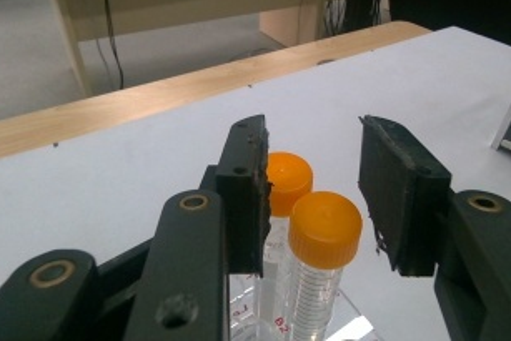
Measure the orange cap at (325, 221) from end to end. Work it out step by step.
Physical span ≈ 2.2 cm
Endpoints: (316, 266), (332, 193)
Span in the image = √((332 - 316)² + (266 - 193)²) = 75 px
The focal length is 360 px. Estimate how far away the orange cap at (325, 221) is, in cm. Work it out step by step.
Depth = focal length · physical span / span in the image = 360 · 2.2 / 75 = 10.6 cm
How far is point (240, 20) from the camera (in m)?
2.56
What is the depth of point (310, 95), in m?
0.40
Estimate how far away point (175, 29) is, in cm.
238.2
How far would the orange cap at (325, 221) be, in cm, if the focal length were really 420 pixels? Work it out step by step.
Depth = focal length · physical span / span in the image = 420 · 2.2 / 75 = 12.3 cm
